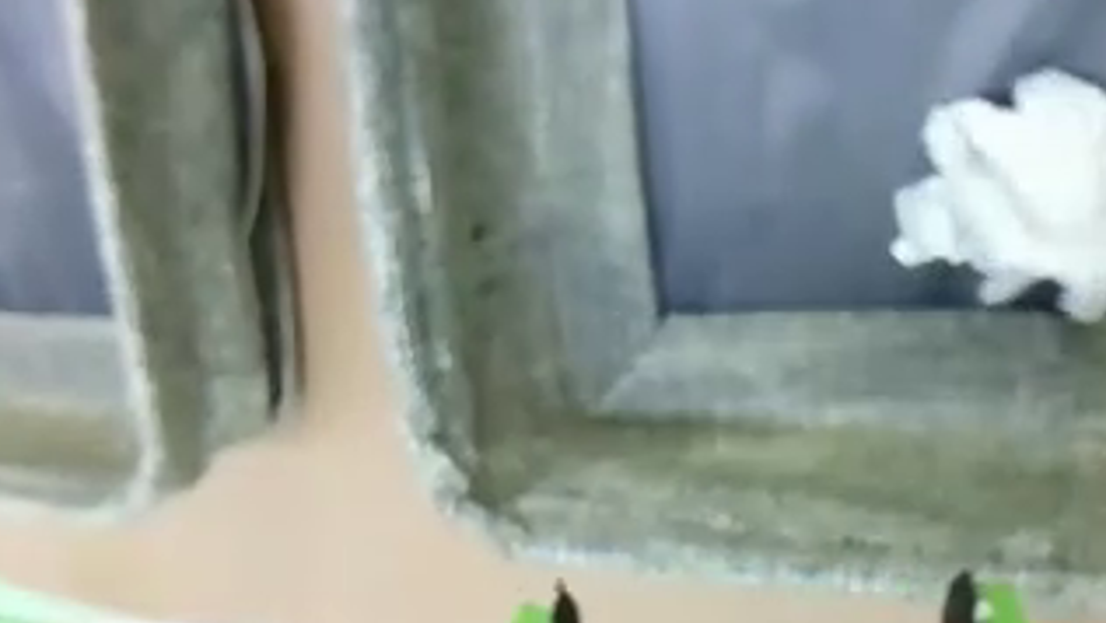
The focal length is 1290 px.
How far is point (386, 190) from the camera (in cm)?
27.6
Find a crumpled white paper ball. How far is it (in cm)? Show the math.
Location: (1020, 197)
Opposite edges: (1008, 297), (1024, 77)
Span in pixels = √((1024 - 1008)² + (297 - 77)²) = 221 px
Real span ≈ 5.1 cm
Depth = focal length · real span / span in pixels = 1290 · 5.1 / 221 = 29.8 cm
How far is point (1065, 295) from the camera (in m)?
0.288
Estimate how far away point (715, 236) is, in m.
0.328
